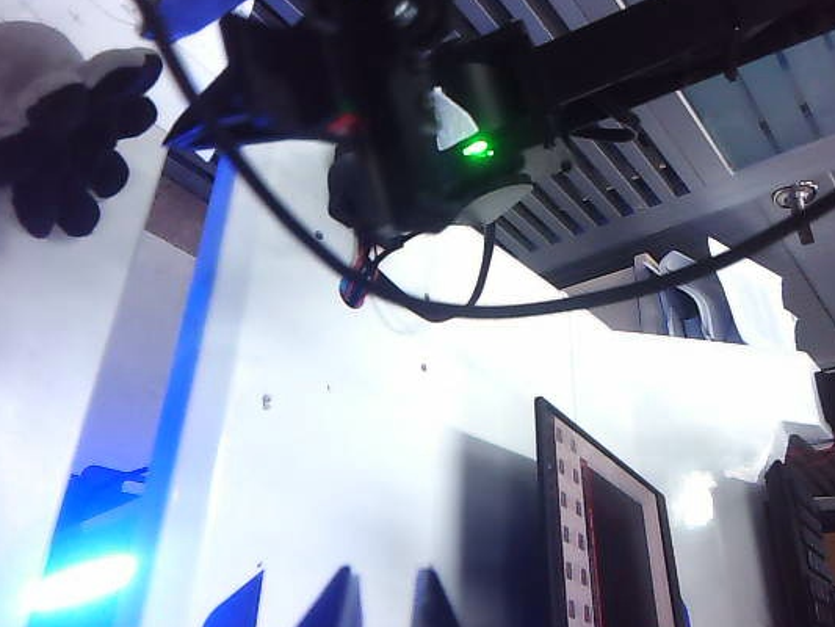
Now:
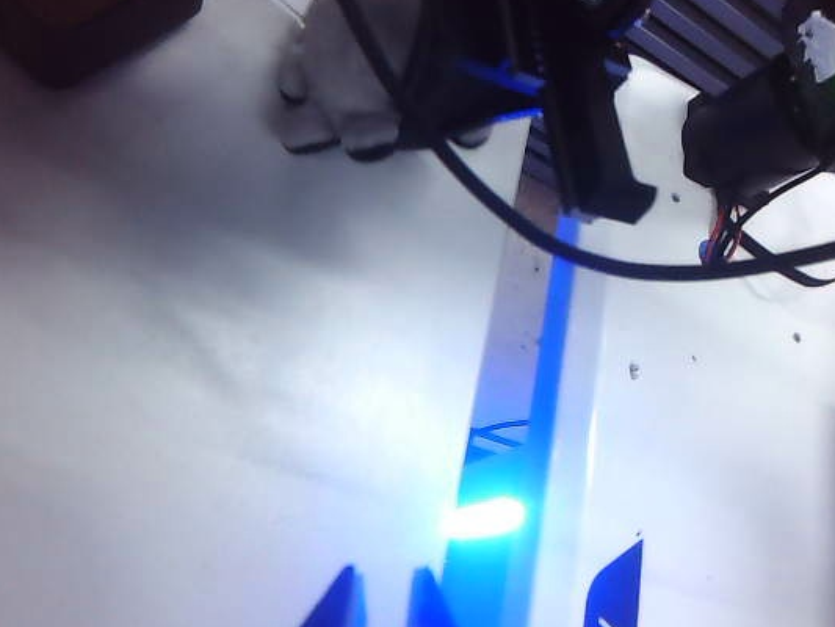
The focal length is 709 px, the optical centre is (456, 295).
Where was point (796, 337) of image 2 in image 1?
[423, 367]
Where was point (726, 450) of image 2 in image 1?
[353, 475]
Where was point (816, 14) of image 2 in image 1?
[438, 90]
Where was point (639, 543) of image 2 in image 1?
[260, 574]
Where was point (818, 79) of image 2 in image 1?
[440, 147]
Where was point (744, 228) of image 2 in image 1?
[381, 267]
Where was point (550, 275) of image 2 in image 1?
[183, 306]
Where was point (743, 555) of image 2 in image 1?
[364, 573]
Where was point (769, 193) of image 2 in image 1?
[404, 236]
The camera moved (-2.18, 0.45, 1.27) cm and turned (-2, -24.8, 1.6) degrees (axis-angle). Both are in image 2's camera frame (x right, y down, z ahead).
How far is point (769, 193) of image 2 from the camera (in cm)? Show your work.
In image 1: (404, 236)
Lens distortion: small
With the camera's turn undone = (404, 236) rotated by (2, 24.8, -1.6) degrees = (721, 203)
Shift in x = 721 − 769 = -48 px
Pixels from centre = 721 − 456 = 265 px
Depth = (focal length × move right − pixels from centre × move ahead) ÷ shift = (709 × (-2.18) − 265 × 1.27) ÷ (-48) = (-1545.62 − 336.55) ÷ (-48) = -1882.17 ÷ (-48) = 39.2 cm
